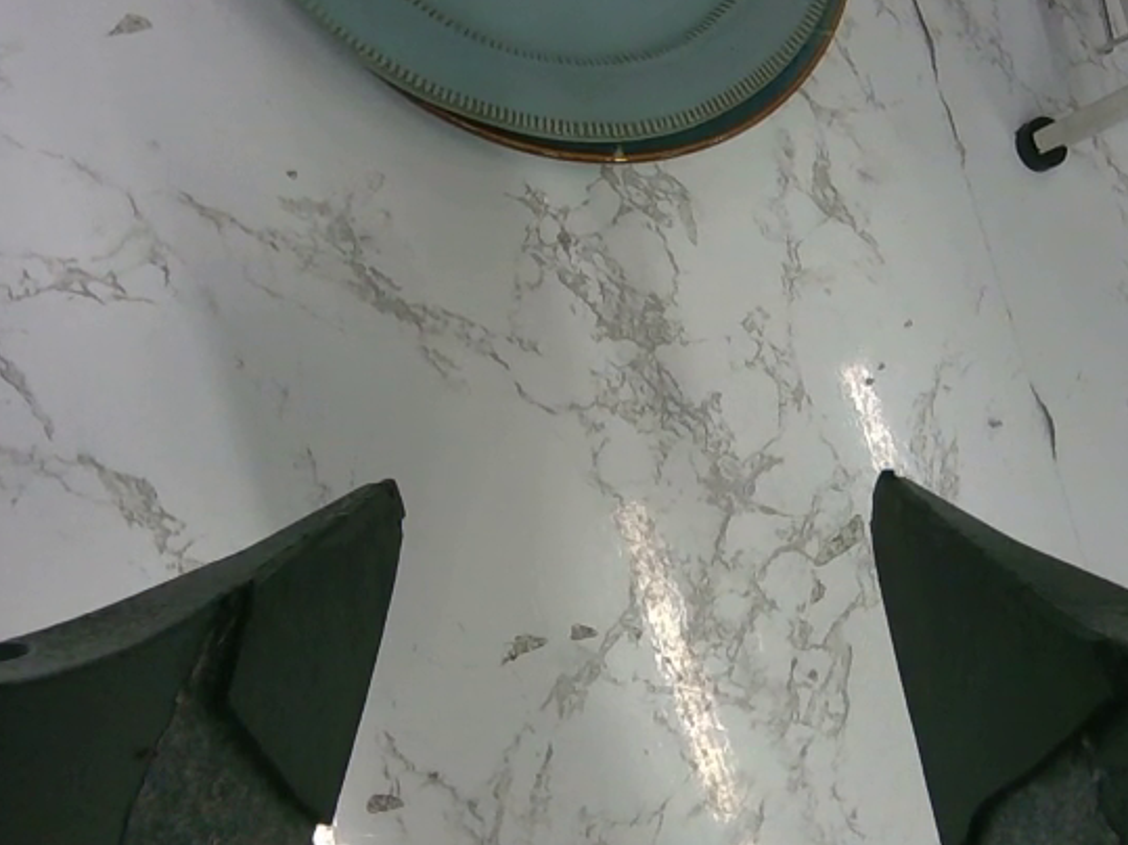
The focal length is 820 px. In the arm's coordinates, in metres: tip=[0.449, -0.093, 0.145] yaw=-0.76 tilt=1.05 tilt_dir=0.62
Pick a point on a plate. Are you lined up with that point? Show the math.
Plate: at (557, 17)
Going straight down, the gripper lands at: (511, 507)
Error right in the picture: about 0.007 m
Error up in the picture: about 0.160 m
Picture right, in the arm's axes = (cos(yaw), sin(yaw)) = (cos(-0.76), sin(-0.76)) = (0.725, -0.689)
Picture up, in the arm's axes = (-sin(yaw), cos(yaw)) = (0.689, 0.725)
Move = error right * picture right + error up * picture up = 0.007 * (0.725, -0.689) + 0.160 * (0.689, 0.725) = (0.115, 0.111) m
New position = tip + move = (0.449, -0.093) + (0.115, 0.111) = (0.564, 0.018) m
Distance to move = sqrt(0.115^2 + 0.111^2) = 0.160 m
Lined up (within 0.02 m)? 0.160 >= 0.02, so no
